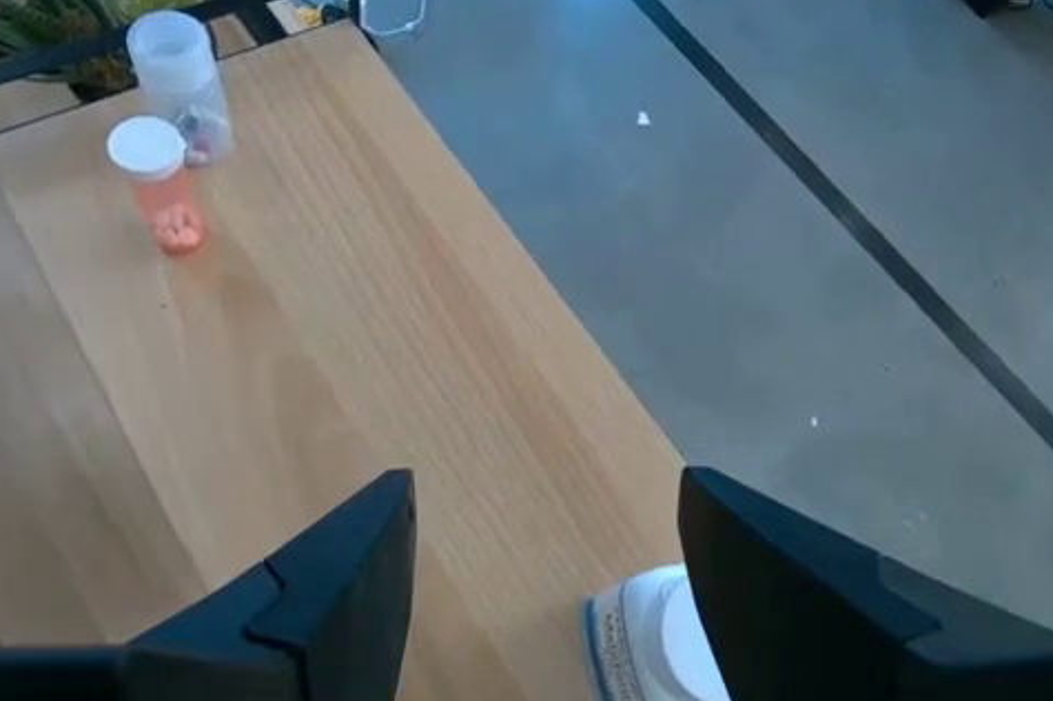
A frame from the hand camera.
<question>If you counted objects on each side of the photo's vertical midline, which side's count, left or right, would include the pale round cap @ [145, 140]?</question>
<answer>left</answer>
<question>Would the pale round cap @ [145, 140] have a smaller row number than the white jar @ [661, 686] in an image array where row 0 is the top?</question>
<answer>yes</answer>
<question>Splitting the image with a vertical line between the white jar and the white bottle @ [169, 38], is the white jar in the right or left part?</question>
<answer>right</answer>
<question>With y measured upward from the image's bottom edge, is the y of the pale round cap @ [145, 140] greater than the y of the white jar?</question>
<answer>yes</answer>
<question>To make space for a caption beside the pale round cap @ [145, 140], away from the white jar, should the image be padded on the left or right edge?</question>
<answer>left</answer>
